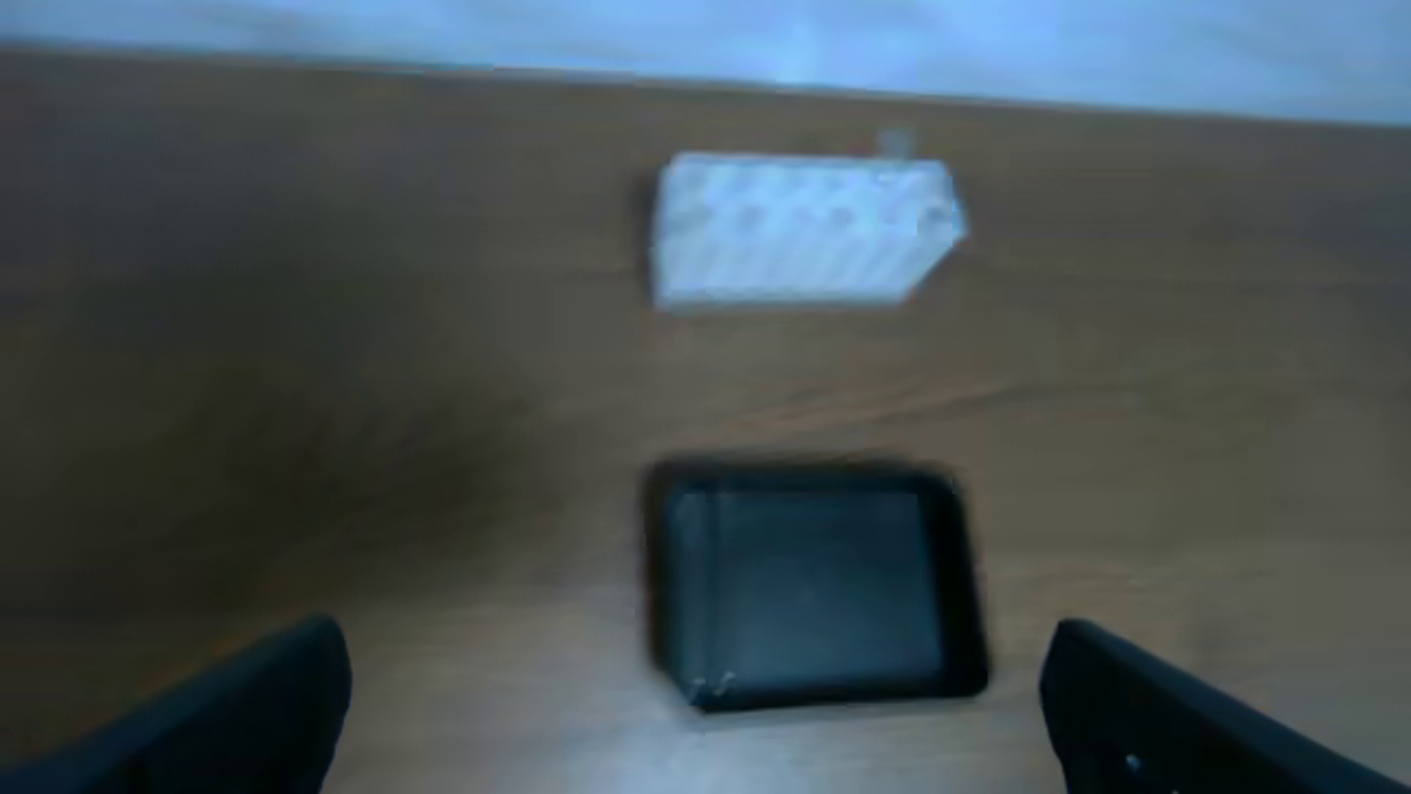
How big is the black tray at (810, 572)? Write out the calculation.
True span ≈ 19.8 cm
Edges: (651, 587), (973, 573)
Span in pixels = sqrt((973 - 651)^2 + (587 - 573)^2) = 322 px
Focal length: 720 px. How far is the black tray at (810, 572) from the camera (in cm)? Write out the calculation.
Distance from the camera = focal length * true span / span in pixels = 720 * 19.8 / 322 = 44.3 cm
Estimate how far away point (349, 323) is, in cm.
44.8
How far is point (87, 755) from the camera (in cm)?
6.3
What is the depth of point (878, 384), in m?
0.494
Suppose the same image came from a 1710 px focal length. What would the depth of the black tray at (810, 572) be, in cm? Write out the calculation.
Distance from the camera = focal length * true span / span in pixels = 1710 * 19.8 / 322 = 105.1 cm
